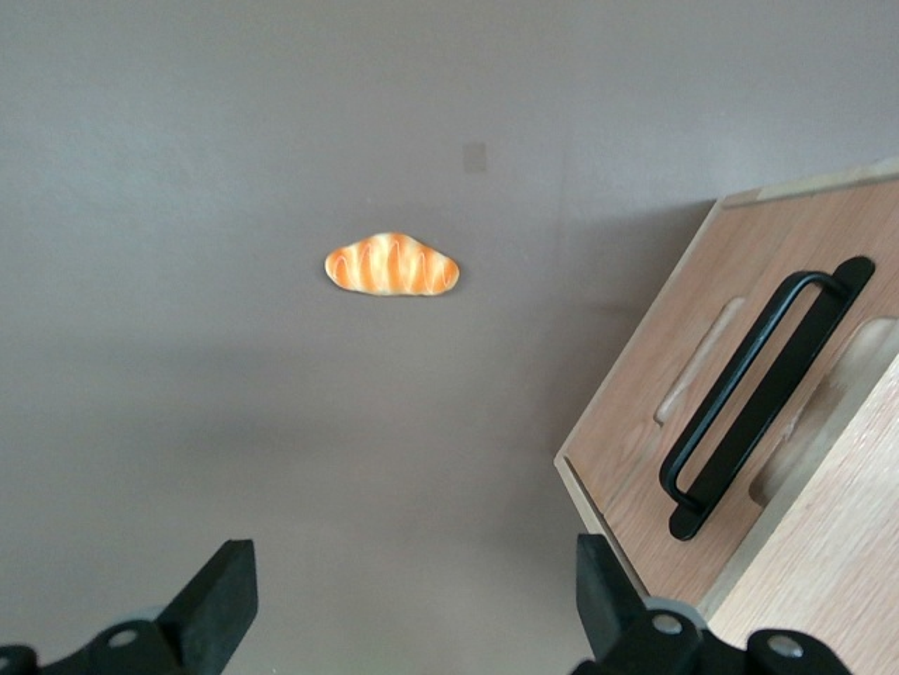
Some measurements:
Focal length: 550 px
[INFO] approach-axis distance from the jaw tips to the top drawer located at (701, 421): 17.5 cm
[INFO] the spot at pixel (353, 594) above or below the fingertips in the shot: below
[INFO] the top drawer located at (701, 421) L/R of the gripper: right
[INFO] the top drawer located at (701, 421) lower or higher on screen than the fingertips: higher
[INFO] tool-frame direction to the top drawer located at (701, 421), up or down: down
